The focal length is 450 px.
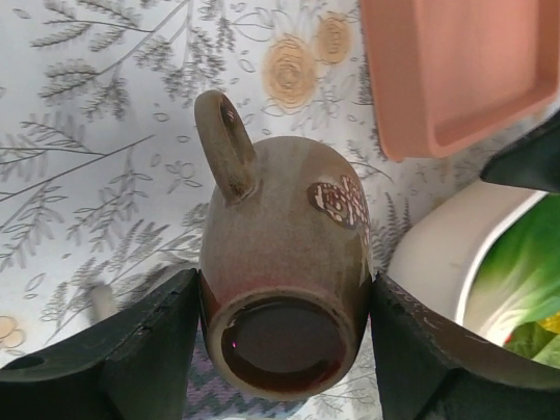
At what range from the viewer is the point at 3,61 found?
172mm

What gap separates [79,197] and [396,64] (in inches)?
8.05

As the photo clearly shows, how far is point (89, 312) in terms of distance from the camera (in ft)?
0.68

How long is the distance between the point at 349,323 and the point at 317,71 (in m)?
0.19

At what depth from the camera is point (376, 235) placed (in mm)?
340

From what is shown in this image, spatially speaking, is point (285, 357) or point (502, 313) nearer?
point (285, 357)

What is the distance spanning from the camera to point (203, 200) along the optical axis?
0.24 m

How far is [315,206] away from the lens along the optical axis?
0.14m

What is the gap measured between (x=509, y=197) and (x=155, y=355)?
0.31 m

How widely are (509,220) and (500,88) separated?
0.15 meters

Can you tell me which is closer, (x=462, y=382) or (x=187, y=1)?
(x=462, y=382)

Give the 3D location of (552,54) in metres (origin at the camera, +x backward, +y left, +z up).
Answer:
(-0.412, -0.253, 0.144)

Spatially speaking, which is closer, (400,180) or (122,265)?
(122,265)

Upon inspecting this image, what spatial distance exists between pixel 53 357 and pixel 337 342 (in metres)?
0.07

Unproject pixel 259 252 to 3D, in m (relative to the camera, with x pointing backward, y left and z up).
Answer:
(-0.121, 0.006, -0.011)

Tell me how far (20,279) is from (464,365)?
181 mm

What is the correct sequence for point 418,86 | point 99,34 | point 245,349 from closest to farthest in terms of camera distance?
point 245,349, point 99,34, point 418,86

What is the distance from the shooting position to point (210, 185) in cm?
23.9

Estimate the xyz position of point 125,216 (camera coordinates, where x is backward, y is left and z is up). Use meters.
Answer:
(-0.212, 0.073, -0.003)

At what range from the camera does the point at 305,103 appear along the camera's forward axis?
0.27 metres

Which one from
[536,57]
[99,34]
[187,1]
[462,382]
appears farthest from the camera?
[536,57]

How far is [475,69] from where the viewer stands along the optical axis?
1.187ft

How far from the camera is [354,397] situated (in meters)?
0.36
